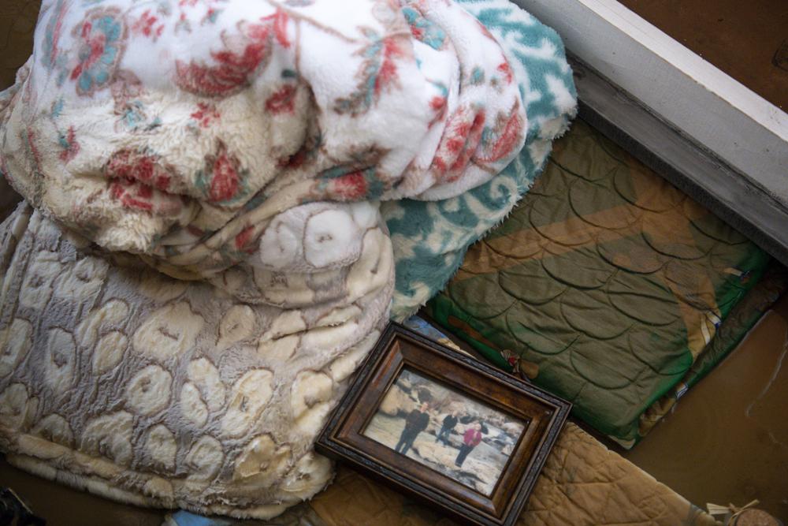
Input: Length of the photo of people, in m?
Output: approximately 0.15 m
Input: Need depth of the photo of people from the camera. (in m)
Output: approximately 1.24 m
